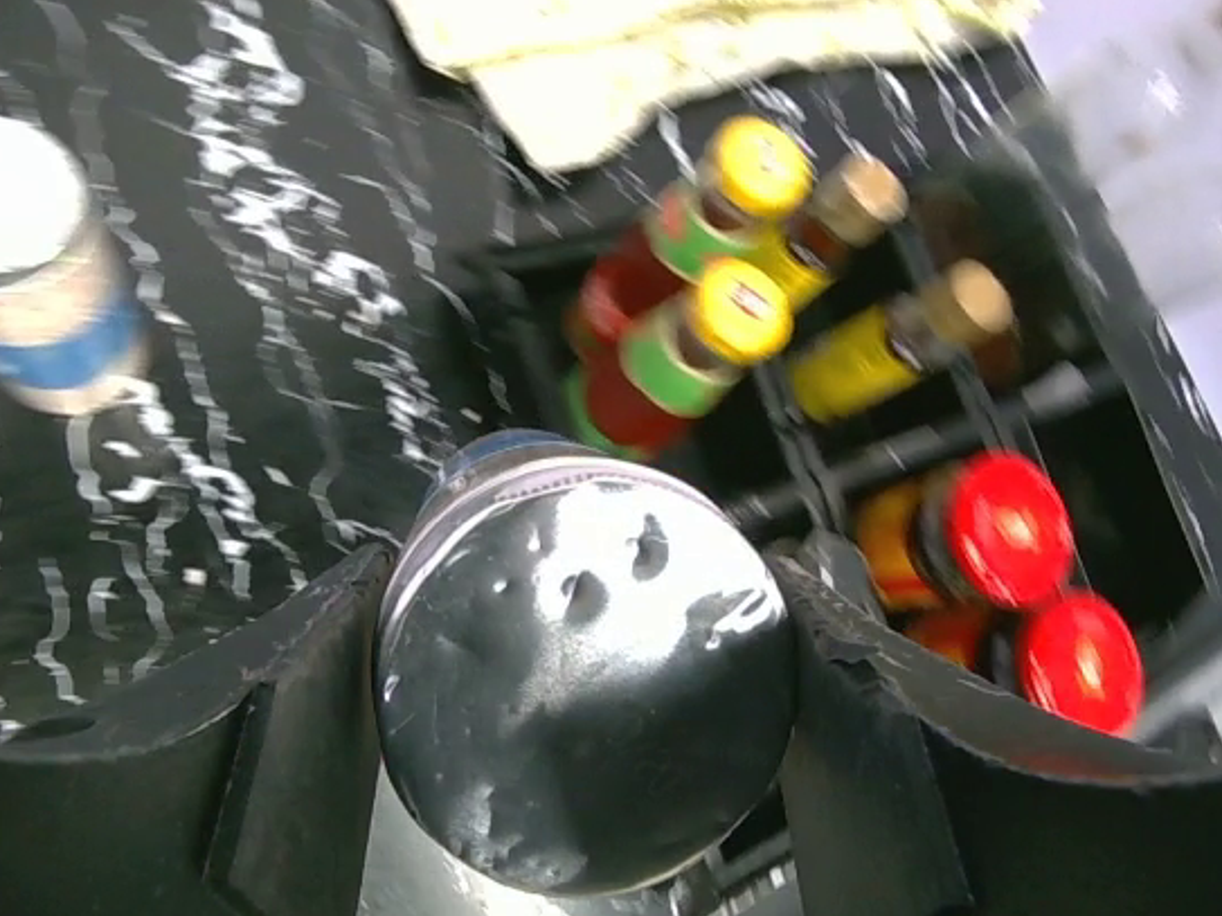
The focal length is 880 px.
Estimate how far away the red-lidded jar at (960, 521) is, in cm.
38.6
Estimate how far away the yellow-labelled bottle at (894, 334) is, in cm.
45.6
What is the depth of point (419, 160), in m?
0.49
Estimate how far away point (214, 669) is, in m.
0.09
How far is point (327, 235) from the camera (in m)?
0.46
